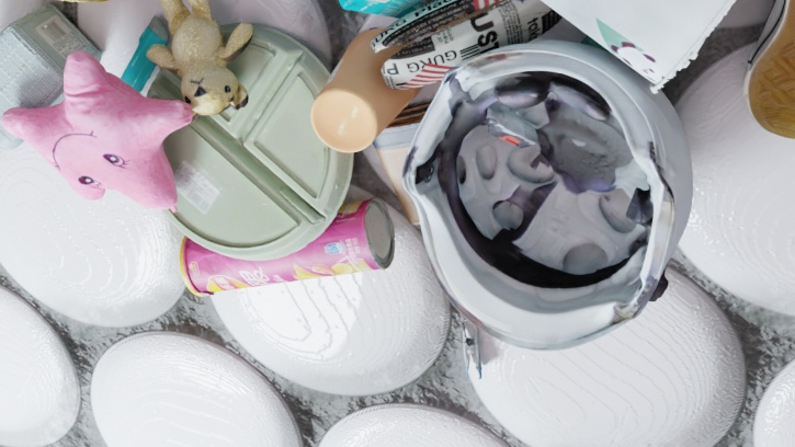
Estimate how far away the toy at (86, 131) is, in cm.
93.0
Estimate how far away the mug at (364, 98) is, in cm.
87.3
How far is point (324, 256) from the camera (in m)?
0.964
